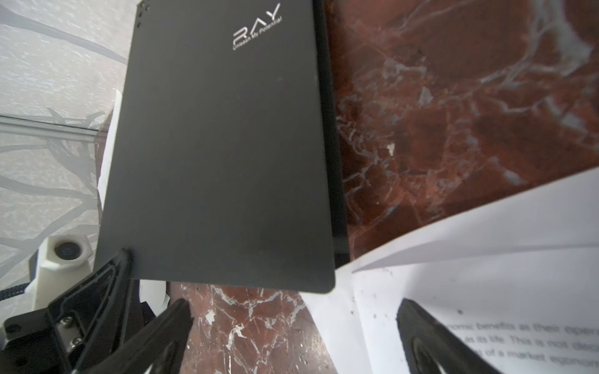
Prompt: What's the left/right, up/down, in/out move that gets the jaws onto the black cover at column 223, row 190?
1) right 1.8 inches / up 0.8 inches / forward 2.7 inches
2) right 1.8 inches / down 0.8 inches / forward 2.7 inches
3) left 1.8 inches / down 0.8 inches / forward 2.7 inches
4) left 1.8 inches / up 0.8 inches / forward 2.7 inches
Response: 4

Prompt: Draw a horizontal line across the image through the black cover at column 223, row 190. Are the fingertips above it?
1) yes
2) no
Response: 2

